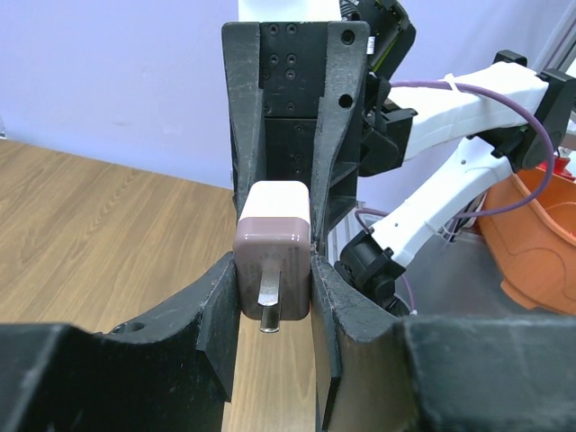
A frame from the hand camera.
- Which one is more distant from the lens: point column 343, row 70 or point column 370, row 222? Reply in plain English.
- Checking point column 343, row 70 against point column 370, row 222, the farther from the camera turns out to be point column 370, row 222.
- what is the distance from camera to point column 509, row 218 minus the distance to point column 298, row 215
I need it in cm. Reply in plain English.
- Depth-wise, point column 509, row 218 exceeds point column 298, row 215 by 59.4 centimeters.
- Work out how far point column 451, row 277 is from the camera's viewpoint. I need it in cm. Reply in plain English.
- Point column 451, row 277 lies at roughly 71.7 centimeters from the camera.
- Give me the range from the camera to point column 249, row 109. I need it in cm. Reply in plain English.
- Along the camera's viewing axis, point column 249, row 109 is 18.5 centimeters out.
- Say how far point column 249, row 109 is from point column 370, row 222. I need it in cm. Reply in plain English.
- The Euclidean distance from point column 249, row 109 to point column 370, row 222 measures 65.7 centimeters.
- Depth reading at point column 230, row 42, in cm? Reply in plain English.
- As far as I can tell, point column 230, row 42 is 18.8 centimeters from the camera.
